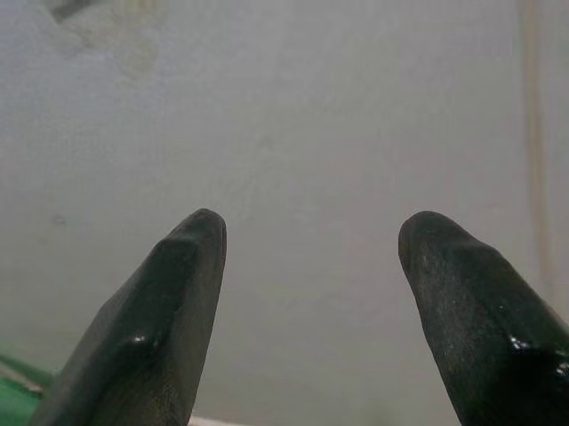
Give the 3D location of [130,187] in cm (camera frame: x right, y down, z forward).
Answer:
(-13.9, -1.8, 32.6)

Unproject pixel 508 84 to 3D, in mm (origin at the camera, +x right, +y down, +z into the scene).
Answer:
(117, -64, 187)

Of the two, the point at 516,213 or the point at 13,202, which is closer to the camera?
the point at 516,213

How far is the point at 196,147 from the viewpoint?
273 mm

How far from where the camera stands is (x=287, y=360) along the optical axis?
457 mm

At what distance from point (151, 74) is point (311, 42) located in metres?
0.113

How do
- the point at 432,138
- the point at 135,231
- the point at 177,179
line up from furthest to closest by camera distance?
the point at 135,231 > the point at 177,179 > the point at 432,138

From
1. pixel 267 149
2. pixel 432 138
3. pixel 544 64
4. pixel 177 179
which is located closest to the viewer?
pixel 544 64

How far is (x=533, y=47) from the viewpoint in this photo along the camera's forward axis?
0.173 m

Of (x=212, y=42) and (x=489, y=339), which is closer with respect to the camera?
(x=489, y=339)

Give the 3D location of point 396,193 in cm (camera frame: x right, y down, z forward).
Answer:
(7.8, -1.0, 24.9)

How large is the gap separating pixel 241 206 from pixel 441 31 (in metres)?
0.188

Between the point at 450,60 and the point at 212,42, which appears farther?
the point at 212,42

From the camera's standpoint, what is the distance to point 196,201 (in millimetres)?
312

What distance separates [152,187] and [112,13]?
13.9cm

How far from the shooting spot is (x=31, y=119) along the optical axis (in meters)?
0.306

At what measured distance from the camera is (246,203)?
296 mm

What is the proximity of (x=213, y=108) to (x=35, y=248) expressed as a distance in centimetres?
36.3

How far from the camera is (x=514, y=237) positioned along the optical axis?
0.244 m

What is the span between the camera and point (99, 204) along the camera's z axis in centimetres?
35.6

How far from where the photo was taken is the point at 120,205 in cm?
34.7

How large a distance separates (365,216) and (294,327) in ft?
0.617

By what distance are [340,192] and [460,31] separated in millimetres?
122
